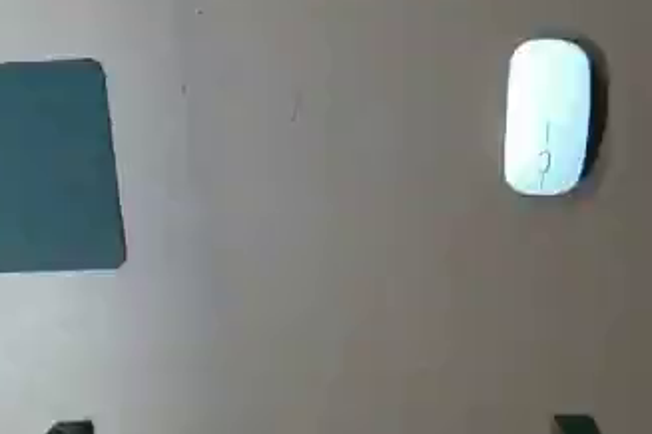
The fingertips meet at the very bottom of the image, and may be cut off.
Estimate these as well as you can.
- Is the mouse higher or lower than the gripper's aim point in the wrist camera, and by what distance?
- 3.5 cm up
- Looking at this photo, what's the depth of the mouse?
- Approximately 54.2 cm
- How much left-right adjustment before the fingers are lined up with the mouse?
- 13.0 cm to the right
